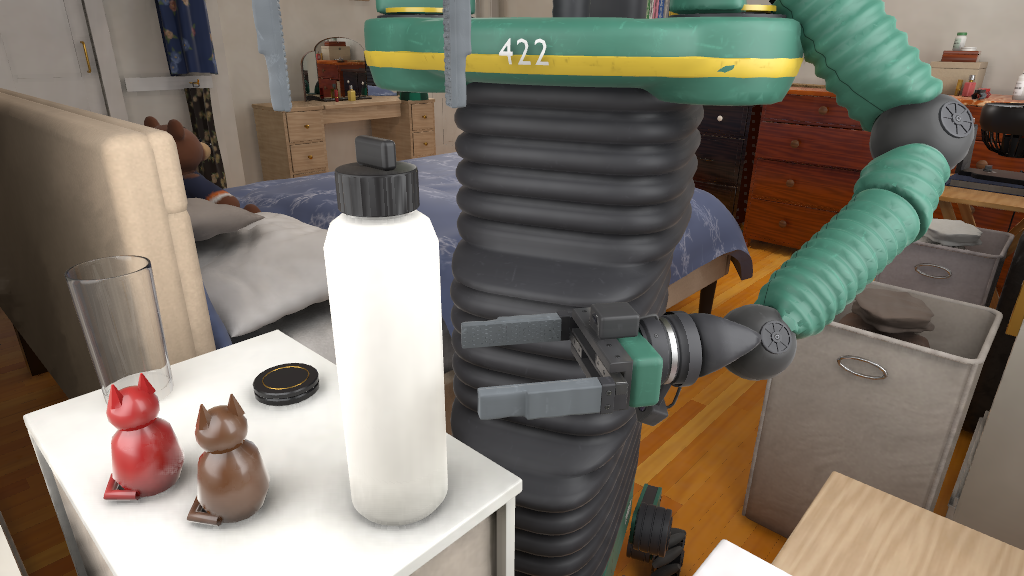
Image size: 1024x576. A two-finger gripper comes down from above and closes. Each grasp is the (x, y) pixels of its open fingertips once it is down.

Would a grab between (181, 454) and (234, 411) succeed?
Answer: Yes

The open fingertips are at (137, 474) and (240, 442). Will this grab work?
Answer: No

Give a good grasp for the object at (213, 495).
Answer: [[173, 447], [267, 418]]

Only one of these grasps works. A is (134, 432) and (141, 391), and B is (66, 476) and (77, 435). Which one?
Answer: A

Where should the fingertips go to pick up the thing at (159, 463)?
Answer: [[109, 436], [161, 386]]

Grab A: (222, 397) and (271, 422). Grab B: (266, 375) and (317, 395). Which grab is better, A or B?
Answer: B

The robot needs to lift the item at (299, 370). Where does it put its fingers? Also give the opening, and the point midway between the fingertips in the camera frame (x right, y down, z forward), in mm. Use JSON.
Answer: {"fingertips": [[246, 395], [326, 380]], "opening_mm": 90, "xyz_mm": [-269, 120, 730]}

